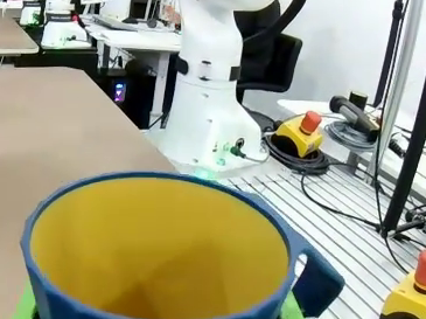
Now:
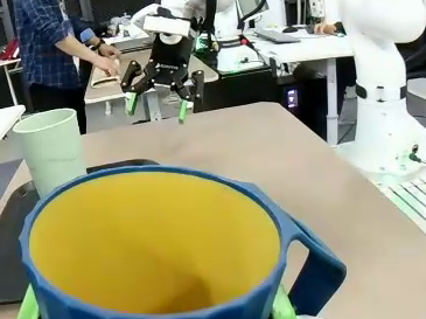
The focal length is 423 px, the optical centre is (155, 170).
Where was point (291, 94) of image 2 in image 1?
[119, 87]
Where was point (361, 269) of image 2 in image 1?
hidden
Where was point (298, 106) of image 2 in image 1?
[124, 101]
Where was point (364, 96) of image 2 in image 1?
[185, 71]
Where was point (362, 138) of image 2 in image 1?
[175, 122]
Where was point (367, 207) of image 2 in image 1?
hidden
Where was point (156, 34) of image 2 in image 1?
out of view
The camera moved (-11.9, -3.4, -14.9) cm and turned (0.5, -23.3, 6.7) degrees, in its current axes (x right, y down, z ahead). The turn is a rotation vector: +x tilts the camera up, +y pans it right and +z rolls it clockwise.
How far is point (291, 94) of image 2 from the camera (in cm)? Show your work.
Match in image 1: (119, 87)
Lens distortion: too large to triangulate
Depth by eye ≈ 270.2 cm
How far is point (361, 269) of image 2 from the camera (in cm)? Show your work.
Match in image 1: hidden, so can't triangulate
Depth by eye ≈ 40.3 cm
